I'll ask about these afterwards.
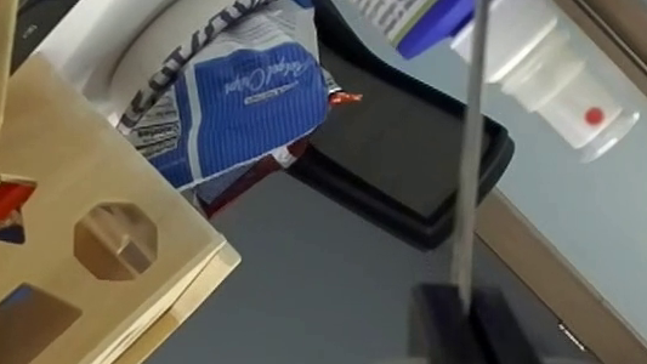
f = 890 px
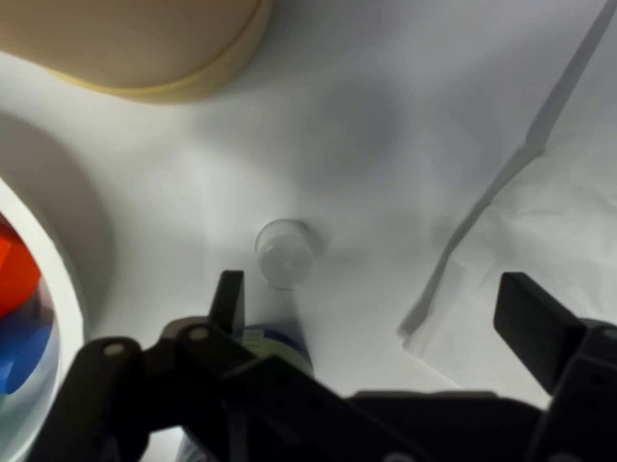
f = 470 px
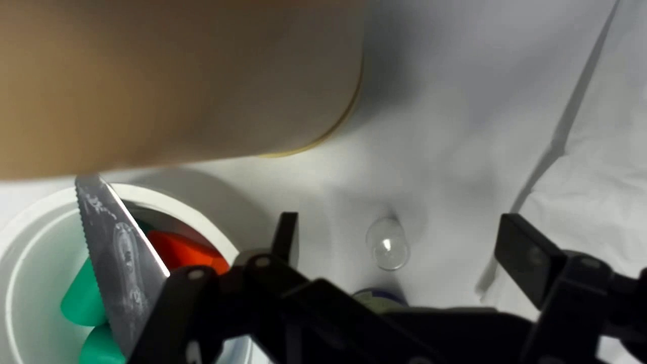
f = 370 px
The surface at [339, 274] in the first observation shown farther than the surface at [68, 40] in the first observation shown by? 2.00 m
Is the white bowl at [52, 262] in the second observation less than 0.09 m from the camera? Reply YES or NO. NO
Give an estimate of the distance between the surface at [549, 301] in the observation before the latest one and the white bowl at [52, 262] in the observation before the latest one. 0.15 m
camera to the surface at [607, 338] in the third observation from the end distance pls 2.74 m
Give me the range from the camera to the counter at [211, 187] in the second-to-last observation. 0.20 m
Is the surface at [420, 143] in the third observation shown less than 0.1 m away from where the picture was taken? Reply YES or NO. NO
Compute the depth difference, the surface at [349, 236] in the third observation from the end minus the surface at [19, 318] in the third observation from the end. 2.15 m
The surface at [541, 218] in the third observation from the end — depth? 2.67 m
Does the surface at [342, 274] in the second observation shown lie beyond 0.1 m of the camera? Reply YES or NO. YES
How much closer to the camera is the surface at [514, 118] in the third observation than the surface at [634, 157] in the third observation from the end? 2.19 m
